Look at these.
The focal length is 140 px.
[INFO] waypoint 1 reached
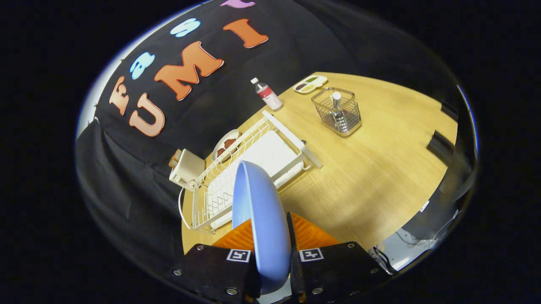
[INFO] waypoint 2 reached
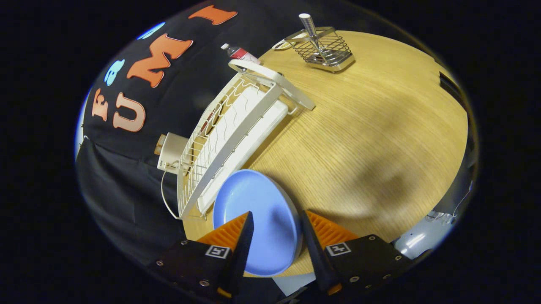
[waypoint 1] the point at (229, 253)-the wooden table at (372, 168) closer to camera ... point at (229, 253)
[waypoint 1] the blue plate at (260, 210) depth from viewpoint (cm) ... 9
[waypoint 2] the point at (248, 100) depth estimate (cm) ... 34
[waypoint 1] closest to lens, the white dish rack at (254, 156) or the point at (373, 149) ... point at (373, 149)
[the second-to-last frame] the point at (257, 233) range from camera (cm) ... 8
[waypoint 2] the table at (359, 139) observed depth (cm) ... 12
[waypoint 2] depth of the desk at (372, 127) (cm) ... 12
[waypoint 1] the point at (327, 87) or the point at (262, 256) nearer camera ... point at (262, 256)
